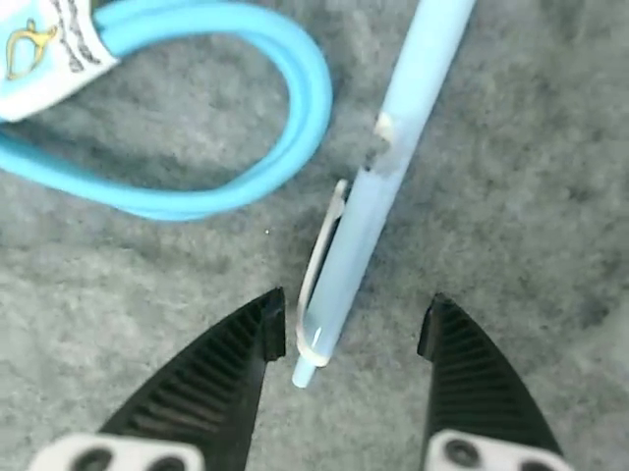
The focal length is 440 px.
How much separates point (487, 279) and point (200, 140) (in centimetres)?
8.4

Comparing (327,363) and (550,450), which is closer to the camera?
(550,450)

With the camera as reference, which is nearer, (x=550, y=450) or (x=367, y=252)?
(x=550, y=450)

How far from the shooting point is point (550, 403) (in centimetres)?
13.2

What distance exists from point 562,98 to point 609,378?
82 mm

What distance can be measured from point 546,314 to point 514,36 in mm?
73

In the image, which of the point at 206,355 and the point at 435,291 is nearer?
the point at 206,355

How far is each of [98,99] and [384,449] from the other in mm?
128

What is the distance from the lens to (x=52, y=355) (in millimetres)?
131

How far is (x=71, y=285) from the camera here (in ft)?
0.407

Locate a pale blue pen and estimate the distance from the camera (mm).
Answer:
(412, 108), 104 mm

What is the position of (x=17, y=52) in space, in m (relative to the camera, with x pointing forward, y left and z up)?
(0.098, 0.068, 0.041)

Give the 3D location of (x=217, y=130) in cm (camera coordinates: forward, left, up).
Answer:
(11.1, 2.7, 2.6)

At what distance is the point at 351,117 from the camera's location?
0.109 meters

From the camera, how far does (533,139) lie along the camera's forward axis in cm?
11.0

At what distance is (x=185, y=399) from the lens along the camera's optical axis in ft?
0.289

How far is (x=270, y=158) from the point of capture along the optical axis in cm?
10.8

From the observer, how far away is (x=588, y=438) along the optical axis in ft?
0.447
